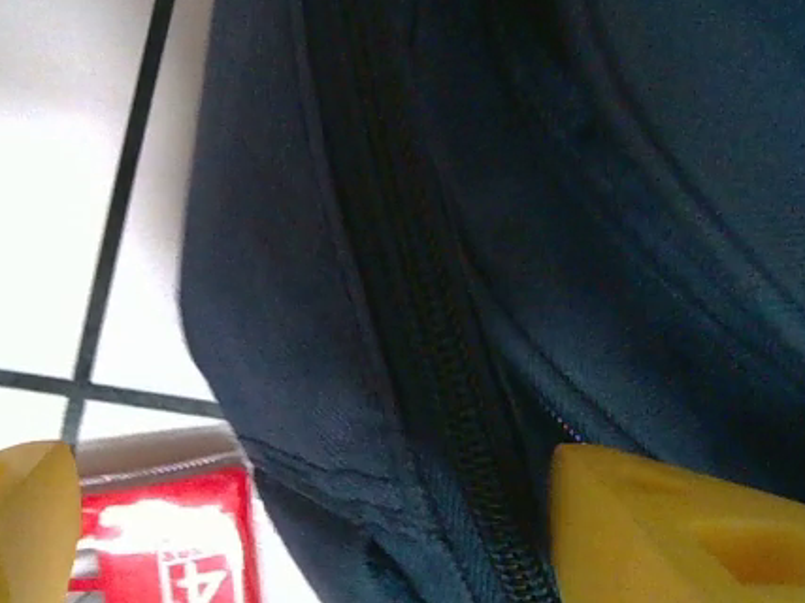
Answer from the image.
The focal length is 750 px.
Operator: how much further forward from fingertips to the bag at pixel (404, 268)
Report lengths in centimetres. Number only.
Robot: 0.7
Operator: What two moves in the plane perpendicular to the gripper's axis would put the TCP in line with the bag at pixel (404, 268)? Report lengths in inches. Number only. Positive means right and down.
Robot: [0.4, -1.1]
